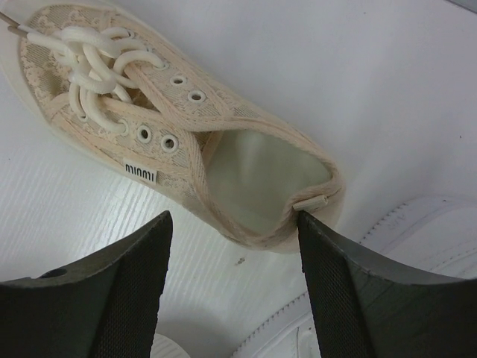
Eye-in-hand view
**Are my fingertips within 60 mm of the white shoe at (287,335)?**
No

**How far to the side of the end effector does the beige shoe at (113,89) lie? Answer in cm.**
Left by 6.1 cm

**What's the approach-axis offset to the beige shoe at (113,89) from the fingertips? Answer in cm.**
5.1 cm

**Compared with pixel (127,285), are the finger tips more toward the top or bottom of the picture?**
Top

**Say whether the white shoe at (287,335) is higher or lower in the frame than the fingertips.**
Lower

